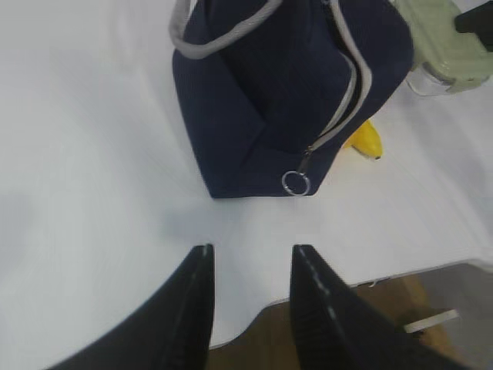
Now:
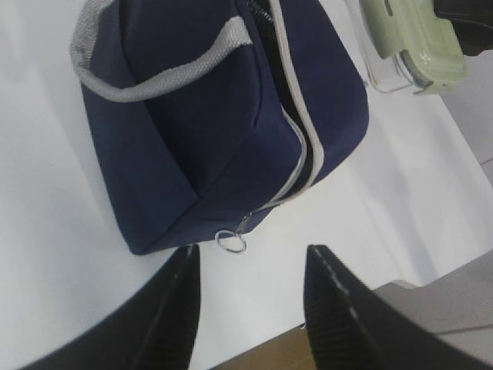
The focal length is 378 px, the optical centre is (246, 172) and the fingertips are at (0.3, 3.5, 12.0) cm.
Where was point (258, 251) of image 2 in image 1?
[328, 204]
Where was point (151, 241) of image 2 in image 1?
[227, 180]
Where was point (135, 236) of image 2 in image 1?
[213, 175]
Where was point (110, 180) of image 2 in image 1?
[191, 127]
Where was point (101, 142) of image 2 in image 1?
[186, 99]
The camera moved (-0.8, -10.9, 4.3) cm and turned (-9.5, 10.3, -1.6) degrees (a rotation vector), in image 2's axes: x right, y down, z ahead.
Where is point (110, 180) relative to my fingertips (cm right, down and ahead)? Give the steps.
Same point in image 1: (191, 127)
Lens distortion: small
With the camera's turn undone = (191, 127) rotated by (9.5, -10.3, 1.6) degrees = (118, 55)
Parallax in y = 55 - 180 = -125 px
Pixels from centre = 55 - 172 = -117 px
Depth = (focal length * move down - pixels from centre * move ahead) / parallax = (378 * (-10.9) - (-117) * 4.3) / (-125) = (-4120.2 - (-503.1)) / (-125) = -3617.1 / (-125) = 28.9 cm
Right of the camera = (x - centre x) * depth / focal length = (110 - 246) * 28.9 / 378 = -10.4 cm
Down from the camera = (y - centre y) * depth / focal length = (180 - 172) * 28.9 / 378 = 0.6 cm
From the fingertips = (right, down, depth) - fingertips = (-10.4, 0.6, 28.9) - (0.3, 3.5, 12.0) = (-10.7, -2.9, 16.9) cm
Is that point where the fingertips would close? no
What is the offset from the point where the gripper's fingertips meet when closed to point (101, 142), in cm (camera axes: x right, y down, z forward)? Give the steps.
Same point in image 1: (186, 99)
Lens distortion: small
With the camera's turn undone = (186, 99) rotated by (9.5, -10.3, 1.6) degrees = (112, 23)
Parallax in y = 23 - 142 = -119 px
Pixels from centre = 23 - 172 = -149 px
Depth = (focal length * move down - pixels from centre * move ahead) / parallax = (378 * (-10.9) - (-149) * 4.3) / (-119) = (-4120.2 - (-640.7)) / (-119) = -3479.5 / (-119) = 29.2 cm
Right of the camera = (x - centre x) * depth / focal length = (101 - 246) * 29.2 / 378 = -11.2 cm
Down from the camera = (y - centre y) * depth / focal length = (142 - 172) * 29.2 / 378 = -2.3 cm
From the fingertips = (right, down, depth) - fingertips = (-11.2, -2.3, 29.2) - (0.3, 3.5, 12.0) = (-11.5, -5.8, 17.2) cm
Is that point where the fingertips would close? no
